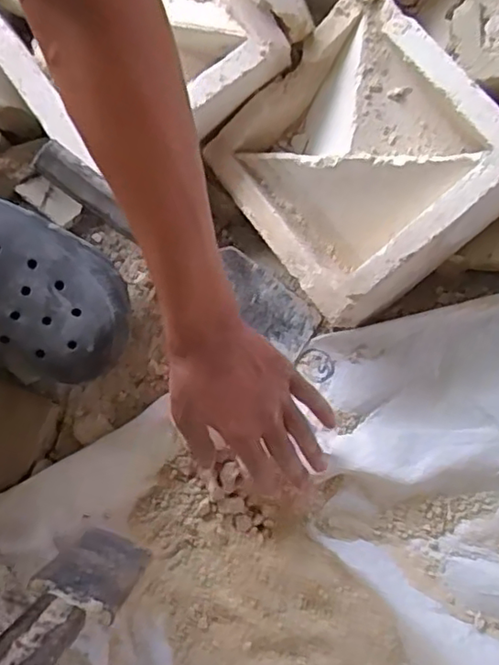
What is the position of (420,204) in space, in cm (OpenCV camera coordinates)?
(13.5, -10.0, 47.5)

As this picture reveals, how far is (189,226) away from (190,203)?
0.015 m

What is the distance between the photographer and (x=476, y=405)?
0.536m

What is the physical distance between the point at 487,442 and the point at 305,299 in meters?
0.204

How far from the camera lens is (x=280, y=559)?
0.518 m

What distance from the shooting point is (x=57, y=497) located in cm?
50.9

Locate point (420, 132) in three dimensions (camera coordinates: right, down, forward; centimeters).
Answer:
(13.6, -15.8, 47.8)

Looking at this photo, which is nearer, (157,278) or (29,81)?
(157,278)

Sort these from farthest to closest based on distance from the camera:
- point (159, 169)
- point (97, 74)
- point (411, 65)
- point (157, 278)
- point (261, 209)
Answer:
point (261, 209) > point (411, 65) > point (157, 278) > point (159, 169) > point (97, 74)

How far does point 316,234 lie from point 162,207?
19.2 centimetres

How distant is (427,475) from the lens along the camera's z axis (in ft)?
1.697

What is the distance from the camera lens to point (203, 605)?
518 mm

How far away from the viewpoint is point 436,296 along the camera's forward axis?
56.2 centimetres

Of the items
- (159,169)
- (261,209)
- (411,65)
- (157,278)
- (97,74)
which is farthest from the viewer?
(261,209)

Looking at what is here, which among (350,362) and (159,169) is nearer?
(159,169)

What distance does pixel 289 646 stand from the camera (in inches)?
20.14

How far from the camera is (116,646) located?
1.749 ft

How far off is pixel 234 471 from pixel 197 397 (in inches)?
4.46

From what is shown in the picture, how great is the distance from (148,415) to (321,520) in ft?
0.573

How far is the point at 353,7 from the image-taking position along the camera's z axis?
1.549 feet

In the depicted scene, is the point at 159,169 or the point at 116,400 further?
the point at 116,400

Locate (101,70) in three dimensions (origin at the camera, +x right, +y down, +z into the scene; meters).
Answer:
(-0.076, -0.134, 0.317)

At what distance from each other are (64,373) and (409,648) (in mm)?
358
